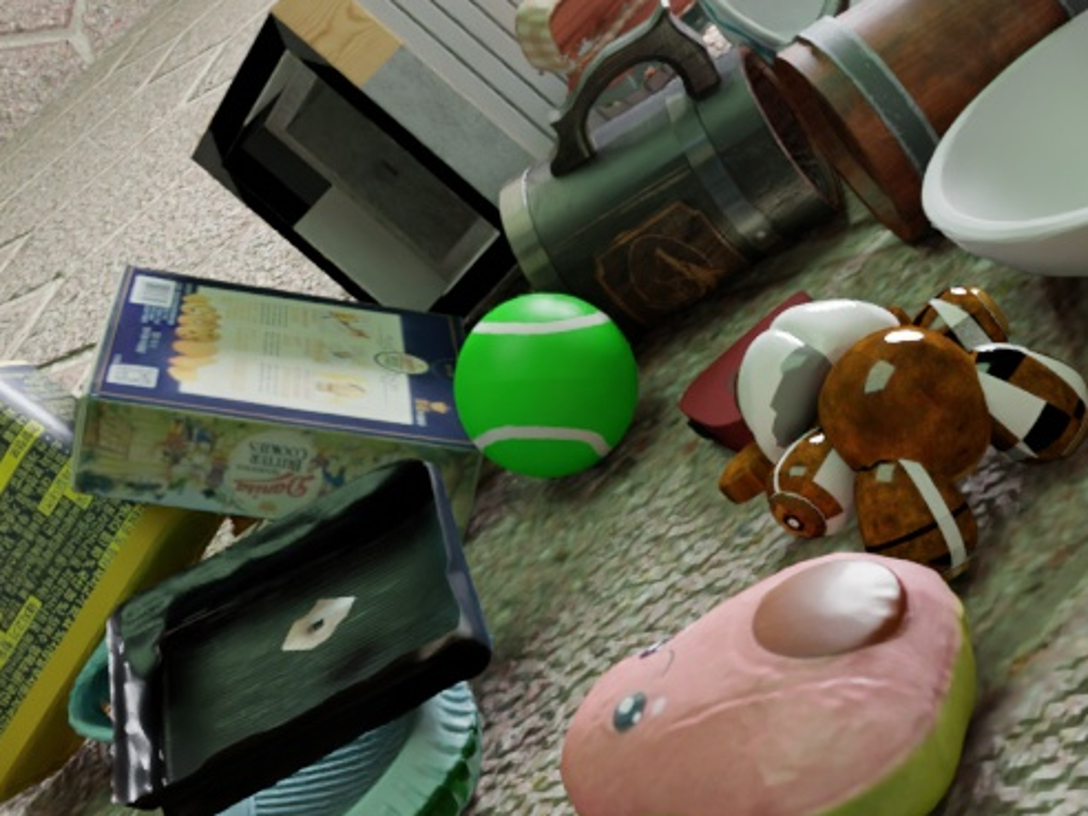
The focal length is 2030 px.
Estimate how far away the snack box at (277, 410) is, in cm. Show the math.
Opposite edges: (78, 402), (481, 464)
Real size ≈ 15.9 cm
Size in the image = √((481 − 78)² + (464 − 402)²) = 408 px
Depth = focal length × real size / size in the image = 2030 × 15.9 / 408 = 79.1 cm
